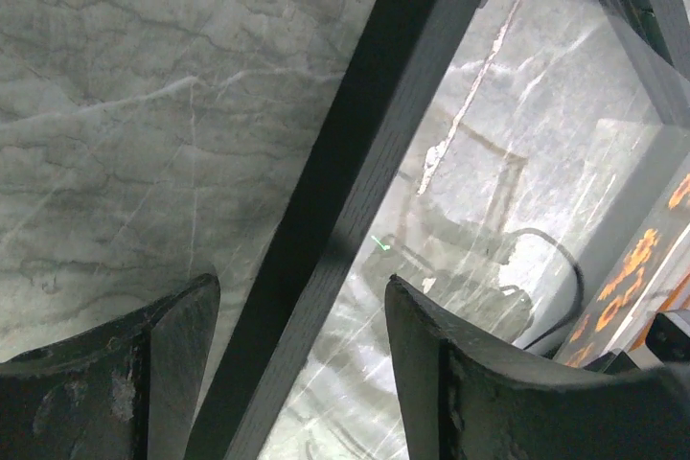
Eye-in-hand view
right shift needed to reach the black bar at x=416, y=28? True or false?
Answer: true
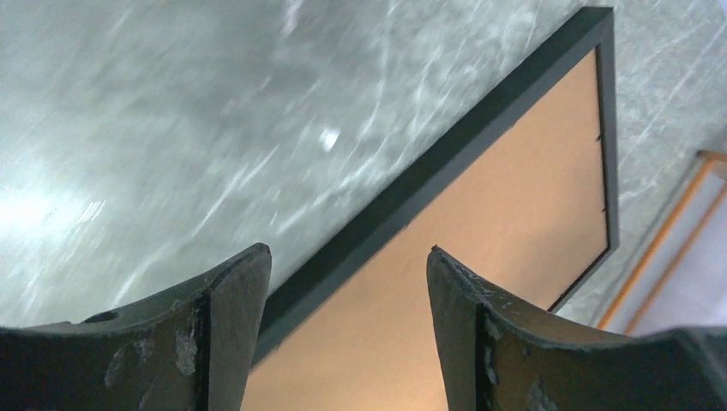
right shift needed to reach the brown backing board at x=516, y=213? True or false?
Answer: true
